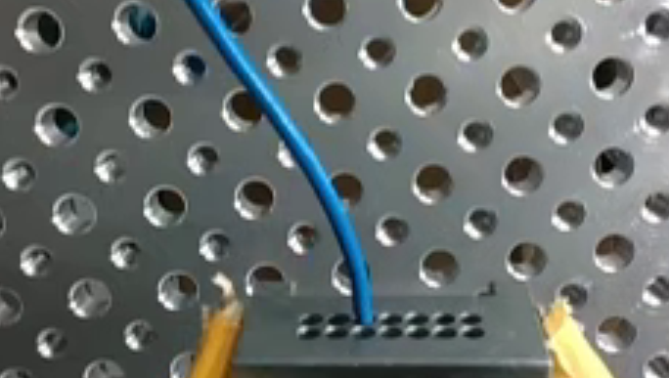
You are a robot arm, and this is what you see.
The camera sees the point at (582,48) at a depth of 0.189 m.
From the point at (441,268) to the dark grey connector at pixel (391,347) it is 0.092 m.
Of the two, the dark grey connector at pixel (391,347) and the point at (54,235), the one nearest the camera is the dark grey connector at pixel (391,347).
